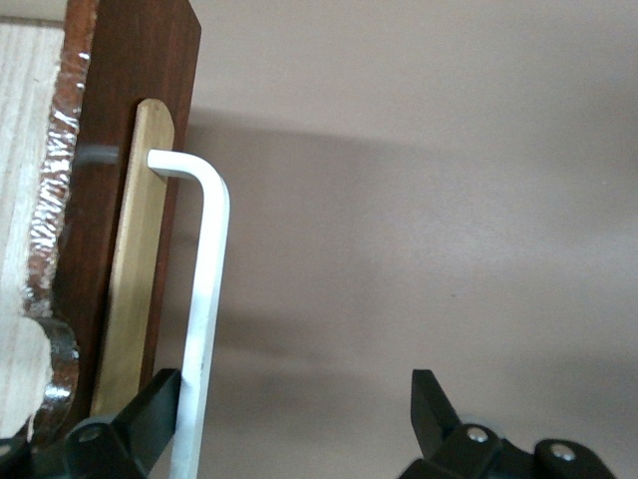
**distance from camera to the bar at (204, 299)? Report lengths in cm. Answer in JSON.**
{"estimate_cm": 14.3}

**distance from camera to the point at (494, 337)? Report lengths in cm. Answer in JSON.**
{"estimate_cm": 27.1}

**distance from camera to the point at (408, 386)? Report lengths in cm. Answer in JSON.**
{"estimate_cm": 27.2}

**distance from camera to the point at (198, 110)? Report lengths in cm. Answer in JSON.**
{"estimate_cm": 30.6}

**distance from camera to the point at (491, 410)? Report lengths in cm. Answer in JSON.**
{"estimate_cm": 26.6}

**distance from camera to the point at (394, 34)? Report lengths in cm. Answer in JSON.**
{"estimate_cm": 30.0}

